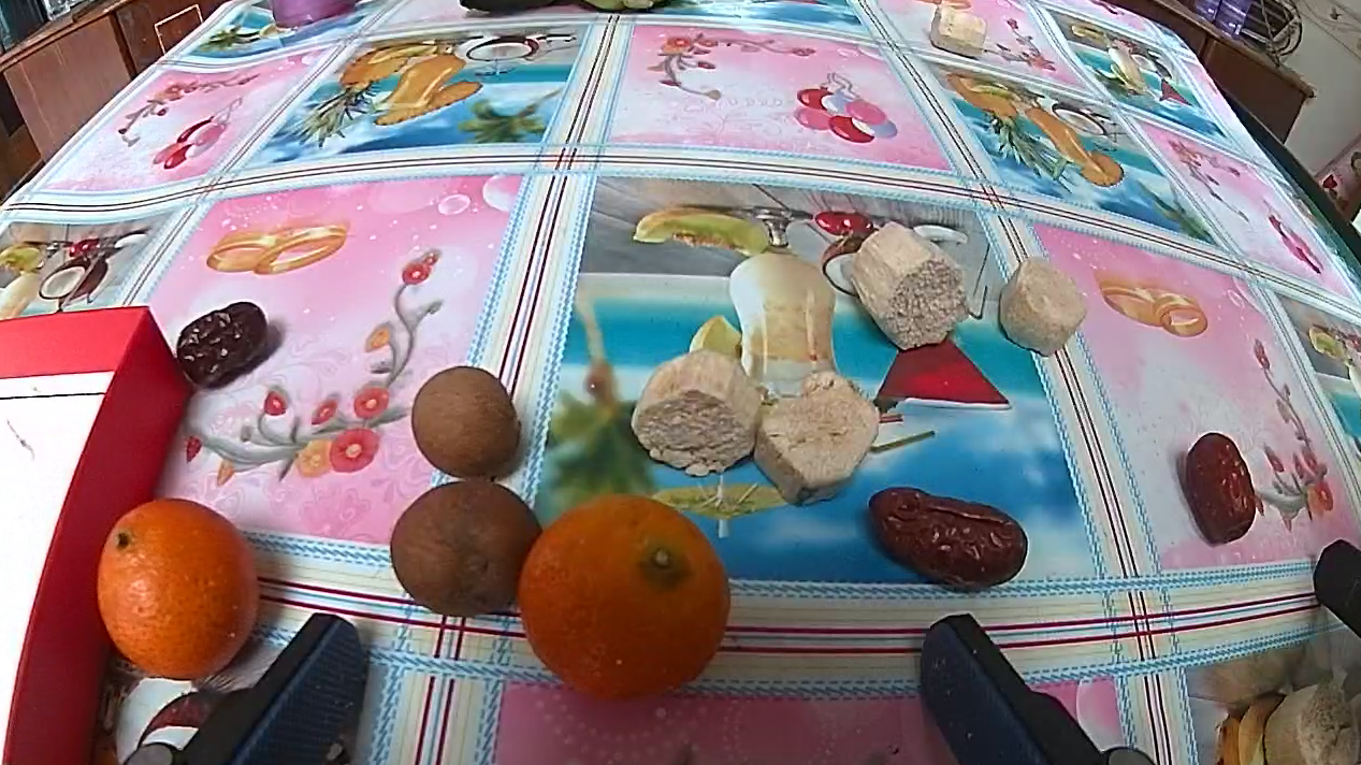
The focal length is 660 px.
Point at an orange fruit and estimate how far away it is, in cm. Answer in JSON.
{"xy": [625, 590], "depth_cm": 9.1}
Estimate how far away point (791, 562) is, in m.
0.123
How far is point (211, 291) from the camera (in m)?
0.171
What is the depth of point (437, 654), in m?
0.111
